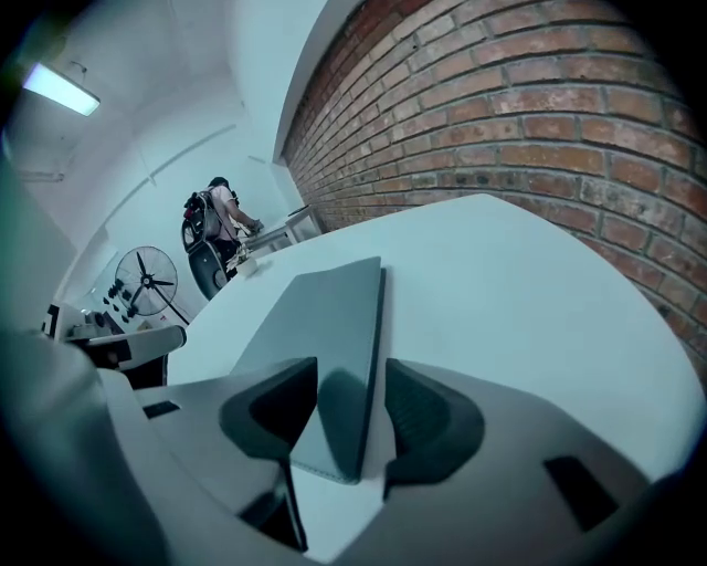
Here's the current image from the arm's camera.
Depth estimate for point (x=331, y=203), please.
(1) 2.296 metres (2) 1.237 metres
(2) 1.237 metres
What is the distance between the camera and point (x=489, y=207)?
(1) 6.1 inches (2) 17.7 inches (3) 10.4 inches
(3) 10.4 inches
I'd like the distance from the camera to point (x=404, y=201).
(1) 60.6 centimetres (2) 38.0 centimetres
(1) 60.6 centimetres
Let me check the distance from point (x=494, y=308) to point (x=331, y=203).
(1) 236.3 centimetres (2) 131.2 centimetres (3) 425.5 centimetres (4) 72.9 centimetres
(2) 131.2 centimetres
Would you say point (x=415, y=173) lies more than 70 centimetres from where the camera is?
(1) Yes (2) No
(2) No
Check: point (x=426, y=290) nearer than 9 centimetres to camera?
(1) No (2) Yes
(1) No
